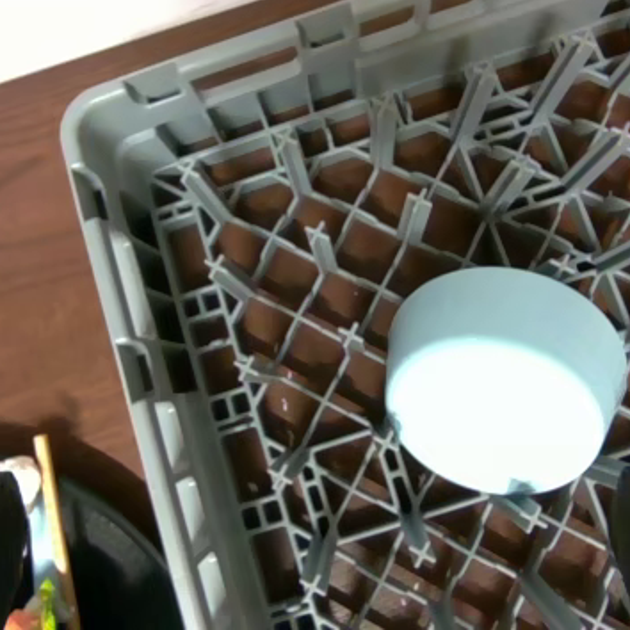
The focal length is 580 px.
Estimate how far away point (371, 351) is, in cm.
35.3
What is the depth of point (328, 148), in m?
0.377
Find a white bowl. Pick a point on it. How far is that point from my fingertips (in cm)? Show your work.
Where the fingertips would meet: pixel (315, 519), depth ≈ 9.5 cm
White bowl: pixel (506, 381), depth ≈ 24.9 cm
Ahead = object depth - fingertip depth = 24.9 - 9.5 = 15.4 cm
Right of the fingertips ≈ 8.2 cm
Down from the fingertips ≈ -0.3 cm
Distance = √(ahead² + right² + down²) = √(15.4² + 8.2² + (-0.3)²) = 17.4 cm
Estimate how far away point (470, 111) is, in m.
0.324
